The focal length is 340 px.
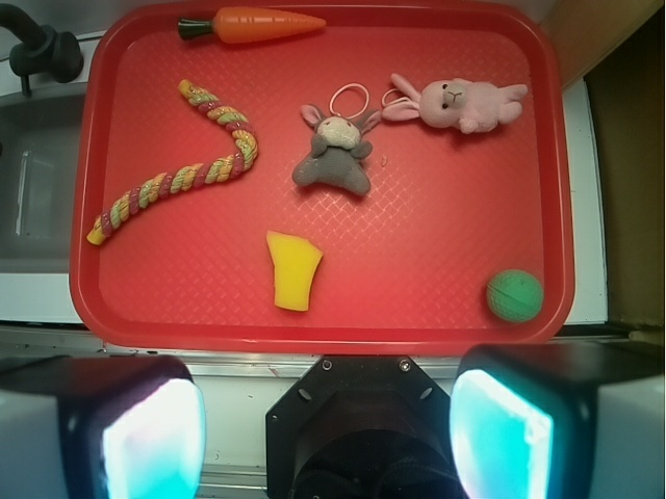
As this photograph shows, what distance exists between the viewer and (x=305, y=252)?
264mm

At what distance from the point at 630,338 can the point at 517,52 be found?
0.887 feet

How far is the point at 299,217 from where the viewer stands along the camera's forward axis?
0.285m

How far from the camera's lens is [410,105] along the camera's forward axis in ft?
0.912

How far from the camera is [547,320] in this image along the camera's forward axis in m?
0.266

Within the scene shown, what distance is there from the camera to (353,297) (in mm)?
279

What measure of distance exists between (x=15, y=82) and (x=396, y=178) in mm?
386

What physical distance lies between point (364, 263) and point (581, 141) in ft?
0.745

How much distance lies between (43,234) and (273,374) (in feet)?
0.796

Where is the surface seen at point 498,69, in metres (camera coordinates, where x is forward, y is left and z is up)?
(0.293, -0.163, 0.166)

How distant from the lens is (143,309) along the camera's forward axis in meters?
0.283

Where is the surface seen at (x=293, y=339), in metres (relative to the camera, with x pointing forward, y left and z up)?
(0.269, 0.018, -0.067)

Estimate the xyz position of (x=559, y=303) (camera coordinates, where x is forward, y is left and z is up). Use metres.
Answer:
(0.266, -0.195, -0.039)

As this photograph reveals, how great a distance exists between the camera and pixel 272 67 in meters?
0.297

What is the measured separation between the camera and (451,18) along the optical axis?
0.956 ft

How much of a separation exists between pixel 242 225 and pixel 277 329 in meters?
0.090

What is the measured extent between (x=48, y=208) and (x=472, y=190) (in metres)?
0.375

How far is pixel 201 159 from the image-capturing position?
29.1 centimetres
